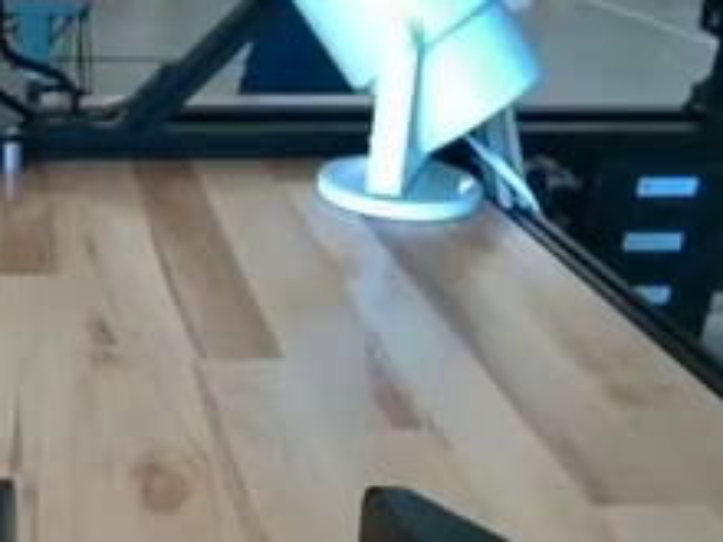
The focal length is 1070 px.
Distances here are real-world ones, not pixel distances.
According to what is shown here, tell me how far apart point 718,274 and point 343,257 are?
413 millimetres

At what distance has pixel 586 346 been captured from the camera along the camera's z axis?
1.801 feet

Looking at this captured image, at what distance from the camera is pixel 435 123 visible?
26.29 inches

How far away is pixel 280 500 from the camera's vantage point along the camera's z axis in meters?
0.39

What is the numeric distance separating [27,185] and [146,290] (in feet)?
0.62

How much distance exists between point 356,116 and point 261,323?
34.8 cm

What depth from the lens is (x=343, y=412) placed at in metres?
0.46

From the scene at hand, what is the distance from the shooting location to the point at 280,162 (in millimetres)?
784

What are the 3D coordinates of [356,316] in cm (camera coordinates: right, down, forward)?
(-0.4, 2.3, 54.8)

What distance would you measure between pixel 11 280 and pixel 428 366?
0.22 metres

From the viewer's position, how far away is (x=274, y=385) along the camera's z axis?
47.1cm

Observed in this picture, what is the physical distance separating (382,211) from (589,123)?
0.25 metres

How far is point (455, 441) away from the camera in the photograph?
448 mm

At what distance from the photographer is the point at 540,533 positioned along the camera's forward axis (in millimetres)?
394

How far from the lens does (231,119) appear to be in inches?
32.12

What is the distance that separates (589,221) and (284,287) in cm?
36.4

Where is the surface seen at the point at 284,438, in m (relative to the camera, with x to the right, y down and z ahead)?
(-0.032, 0.067, 0.431)

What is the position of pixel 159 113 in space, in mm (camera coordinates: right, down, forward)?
(-145, -113, 761)
